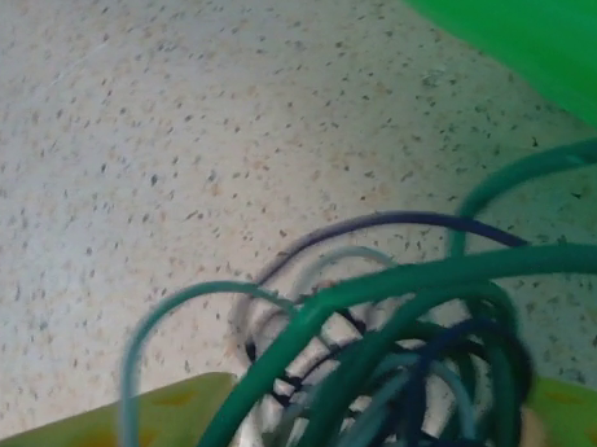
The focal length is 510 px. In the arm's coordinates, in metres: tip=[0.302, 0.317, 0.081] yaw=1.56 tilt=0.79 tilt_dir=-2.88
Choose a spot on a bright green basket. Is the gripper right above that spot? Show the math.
Bright green basket: pixel (570, 16)
Spot straight below the gripper: (366, 398)
Gap right in the image ~ 0.038 m
Gap up in the image ~ 0.052 m
Image right, in the arm's axes = (cos(yaw), sin(yaw)) = (cos(1.56), sin(1.56)) = (0.011, 1.000)
Image up, in the arm's axes = (-sin(yaw), cos(yaw)) = (-1.000, 0.011)
Move = gap right * image right + gap up * image up = 0.038 * (0.011, 1.000) + 0.052 * (-1.000, 0.011) = (-0.052, 0.039) m
New position = tip + move = (0.302, 0.317) + (-0.052, 0.039) = (0.250, 0.356) m
Length of the move = sqrt((-0.052)**2 + 0.039**2) = 0.065 m
Lined up (within 0.02 m)? 0.065 >= 0.02, so no
